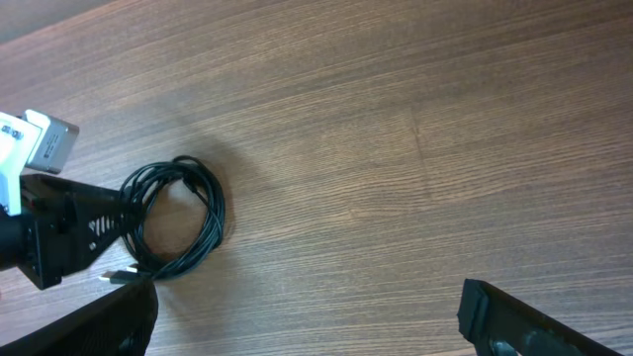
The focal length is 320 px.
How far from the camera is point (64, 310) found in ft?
1.15

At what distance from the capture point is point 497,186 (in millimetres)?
285

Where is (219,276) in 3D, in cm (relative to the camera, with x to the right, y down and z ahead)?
(-9.4, 9.9, 32.1)

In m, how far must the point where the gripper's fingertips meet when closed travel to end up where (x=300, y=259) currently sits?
0.22

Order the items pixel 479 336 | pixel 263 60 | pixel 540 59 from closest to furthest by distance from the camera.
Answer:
1. pixel 479 336
2. pixel 540 59
3. pixel 263 60

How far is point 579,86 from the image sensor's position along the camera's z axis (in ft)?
0.95

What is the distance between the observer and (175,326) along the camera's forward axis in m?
0.32

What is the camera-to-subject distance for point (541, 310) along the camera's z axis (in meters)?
0.26

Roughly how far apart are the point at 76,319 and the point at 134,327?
20mm

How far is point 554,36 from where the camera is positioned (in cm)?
30.7

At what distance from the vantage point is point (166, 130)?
379 mm

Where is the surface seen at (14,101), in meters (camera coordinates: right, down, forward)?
(-0.423, -0.108, 0.450)

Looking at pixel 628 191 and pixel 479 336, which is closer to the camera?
pixel 479 336

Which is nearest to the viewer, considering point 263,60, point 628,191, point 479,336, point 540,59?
point 479,336

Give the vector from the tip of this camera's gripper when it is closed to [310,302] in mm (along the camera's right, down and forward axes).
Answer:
(-3, 80, 201)

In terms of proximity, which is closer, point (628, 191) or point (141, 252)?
point (628, 191)

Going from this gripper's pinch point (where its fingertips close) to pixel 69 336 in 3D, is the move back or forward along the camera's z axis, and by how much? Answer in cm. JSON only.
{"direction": "back", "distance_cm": 3.3}

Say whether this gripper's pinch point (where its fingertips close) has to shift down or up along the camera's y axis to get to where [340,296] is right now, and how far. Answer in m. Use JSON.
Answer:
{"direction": "down", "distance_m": 0.073}

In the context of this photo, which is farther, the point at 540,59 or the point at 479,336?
the point at 540,59

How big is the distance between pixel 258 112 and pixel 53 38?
0.36m

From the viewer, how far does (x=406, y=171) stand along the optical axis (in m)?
0.31

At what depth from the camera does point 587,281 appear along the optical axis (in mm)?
253

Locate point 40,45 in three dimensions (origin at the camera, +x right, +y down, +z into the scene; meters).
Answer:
(-0.401, -0.193, 0.467)

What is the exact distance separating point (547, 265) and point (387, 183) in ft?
0.48

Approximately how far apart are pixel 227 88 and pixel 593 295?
0.40 m

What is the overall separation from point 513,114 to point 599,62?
8.9cm

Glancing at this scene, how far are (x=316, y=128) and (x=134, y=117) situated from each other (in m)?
0.23
